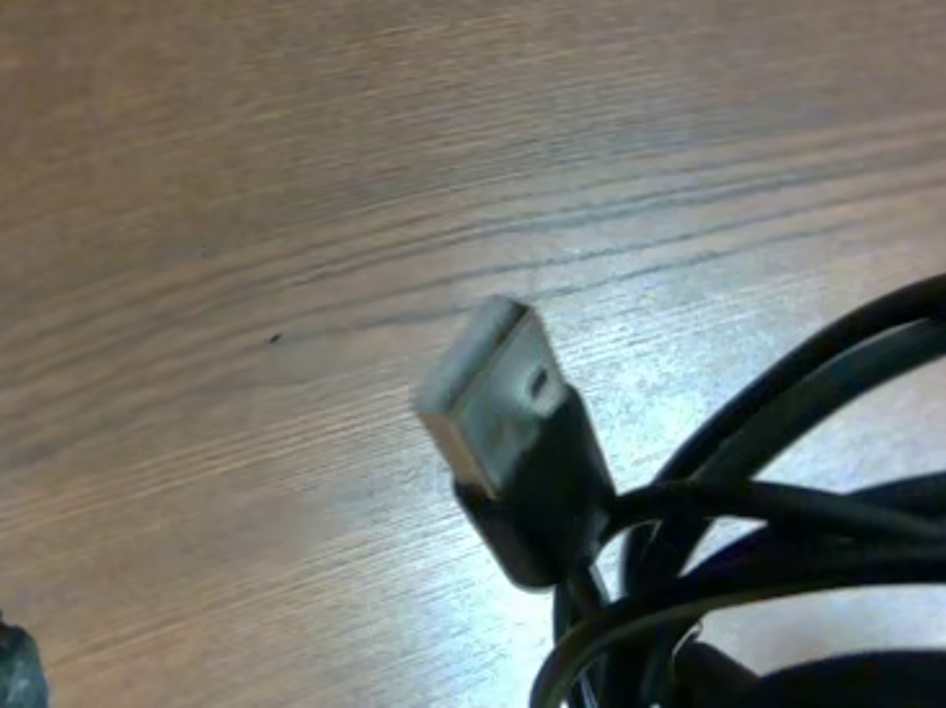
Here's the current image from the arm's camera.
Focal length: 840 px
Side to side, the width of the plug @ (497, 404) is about 14 millimetres.
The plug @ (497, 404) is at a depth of 69 millimetres.
